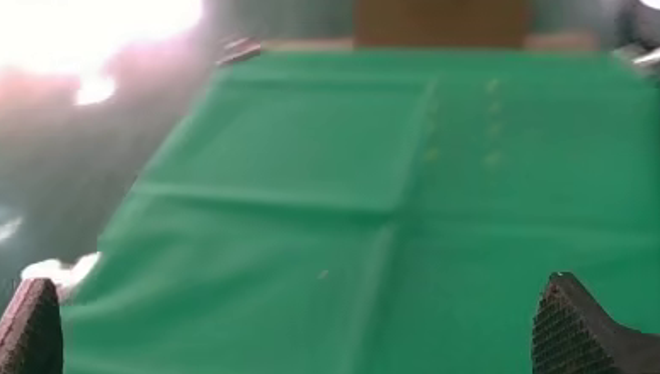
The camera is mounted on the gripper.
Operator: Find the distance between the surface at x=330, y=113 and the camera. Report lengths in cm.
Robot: Its depth is about 107.7 cm.
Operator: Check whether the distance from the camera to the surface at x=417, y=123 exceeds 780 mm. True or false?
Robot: True.
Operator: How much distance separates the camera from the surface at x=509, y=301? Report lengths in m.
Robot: It's about 0.789 m away.
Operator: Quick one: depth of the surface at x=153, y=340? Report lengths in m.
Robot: 0.749 m from the camera.
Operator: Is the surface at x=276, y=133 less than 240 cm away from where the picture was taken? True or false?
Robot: True.
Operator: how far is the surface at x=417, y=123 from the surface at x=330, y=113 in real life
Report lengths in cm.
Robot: Best guess: 12.3 cm.
